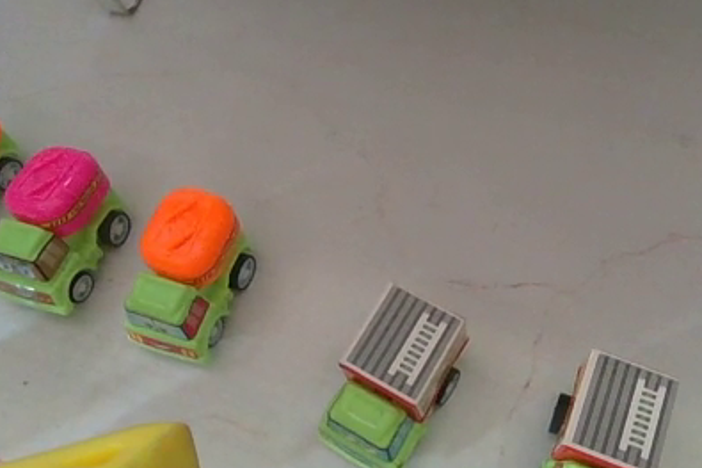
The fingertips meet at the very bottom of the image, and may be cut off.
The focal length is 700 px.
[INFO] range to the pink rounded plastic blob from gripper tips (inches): 7.6
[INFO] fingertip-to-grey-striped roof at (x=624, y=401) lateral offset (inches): right: 1.7
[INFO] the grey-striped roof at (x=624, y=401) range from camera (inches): 7.5
